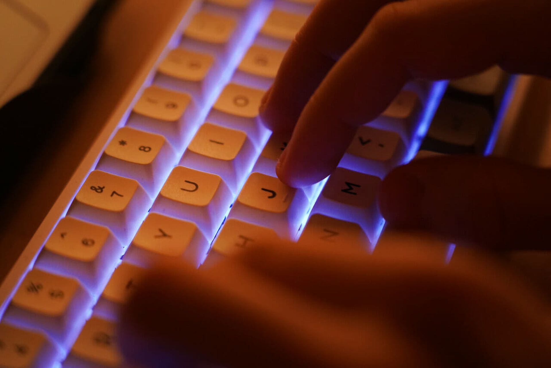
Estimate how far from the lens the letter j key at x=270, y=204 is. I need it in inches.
It's about 6.9 inches away.
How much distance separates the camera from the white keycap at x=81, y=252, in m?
Somewhere near 0.168 meters.
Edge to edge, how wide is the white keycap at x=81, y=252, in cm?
Somewhere near 1.7 centimeters.
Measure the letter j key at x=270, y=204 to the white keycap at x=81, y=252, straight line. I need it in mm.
roughly 45 millimeters
